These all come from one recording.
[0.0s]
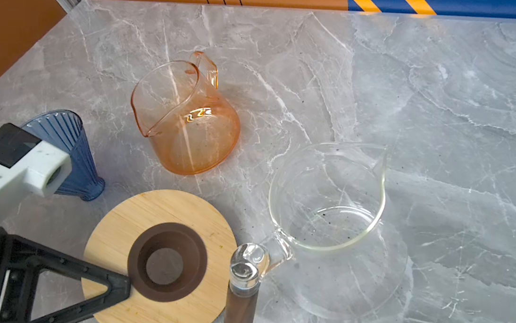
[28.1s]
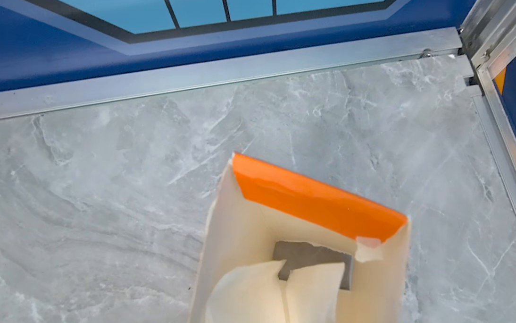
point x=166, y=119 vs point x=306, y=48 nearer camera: Point x=166, y=119
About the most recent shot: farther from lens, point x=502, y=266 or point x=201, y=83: Point x=201, y=83
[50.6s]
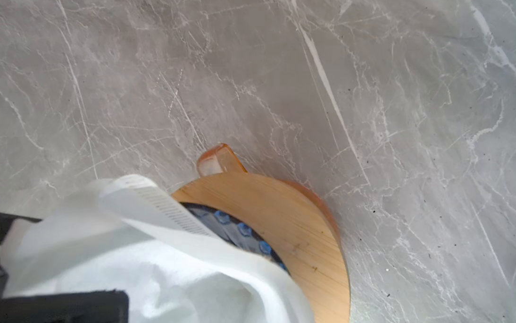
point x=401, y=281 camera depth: 229 mm
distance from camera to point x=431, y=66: 234 mm
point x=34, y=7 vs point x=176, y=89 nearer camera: Point x=176, y=89
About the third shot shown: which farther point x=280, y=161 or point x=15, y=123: Point x=15, y=123
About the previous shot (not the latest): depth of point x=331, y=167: 224 mm
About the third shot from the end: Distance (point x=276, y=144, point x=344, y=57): 156 mm
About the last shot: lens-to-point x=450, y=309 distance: 217 mm
